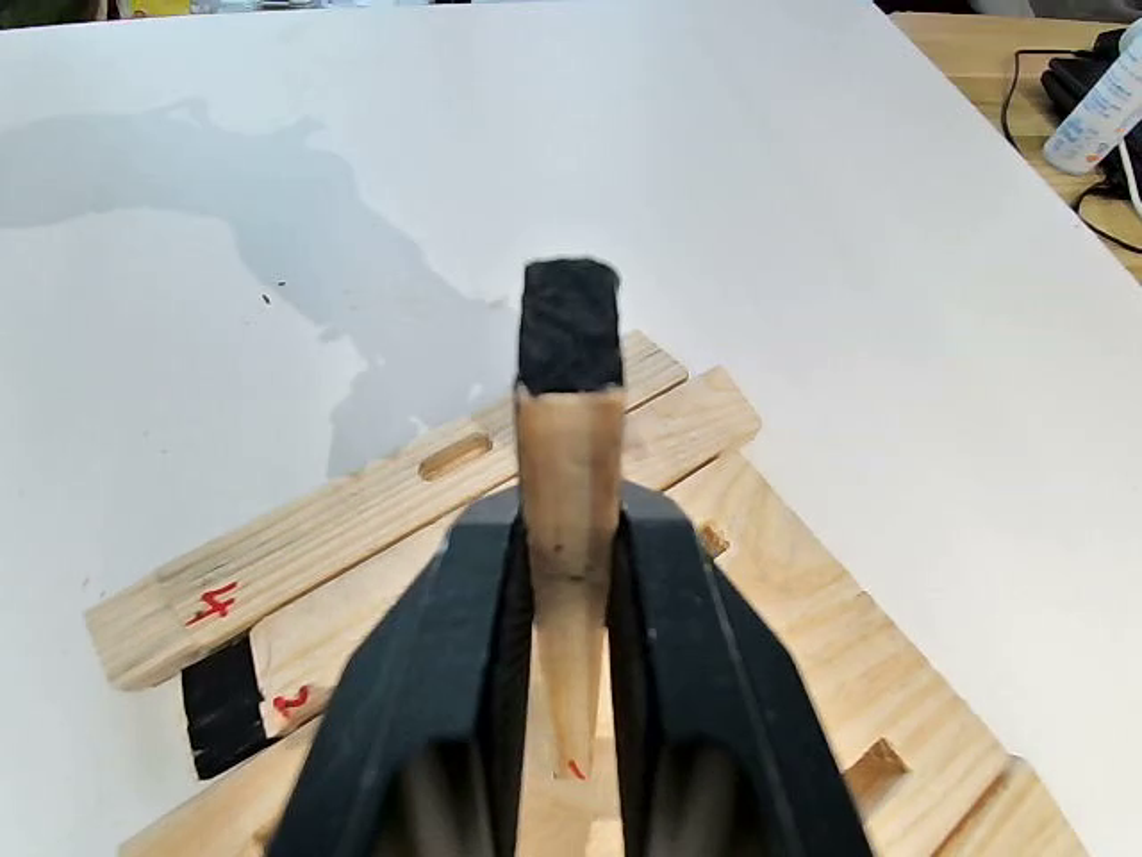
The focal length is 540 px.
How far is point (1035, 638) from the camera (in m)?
0.221
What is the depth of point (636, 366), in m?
0.242
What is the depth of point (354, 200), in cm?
30.8
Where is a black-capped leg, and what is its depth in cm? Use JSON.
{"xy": [571, 420], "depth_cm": 6.7}
